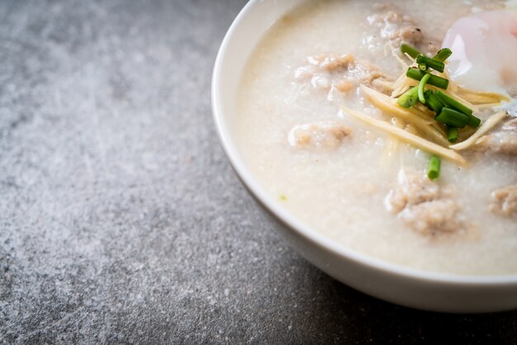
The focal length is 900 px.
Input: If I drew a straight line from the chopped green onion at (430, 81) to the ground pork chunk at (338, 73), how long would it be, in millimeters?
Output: 35 mm
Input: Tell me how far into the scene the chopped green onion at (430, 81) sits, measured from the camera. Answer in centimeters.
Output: 30.3 cm
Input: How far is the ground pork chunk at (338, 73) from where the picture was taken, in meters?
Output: 0.322 m
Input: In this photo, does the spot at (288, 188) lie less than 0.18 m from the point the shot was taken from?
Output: nope
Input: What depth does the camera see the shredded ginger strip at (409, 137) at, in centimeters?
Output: 29.4 cm
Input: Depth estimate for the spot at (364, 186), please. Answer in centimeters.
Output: 28.8 cm
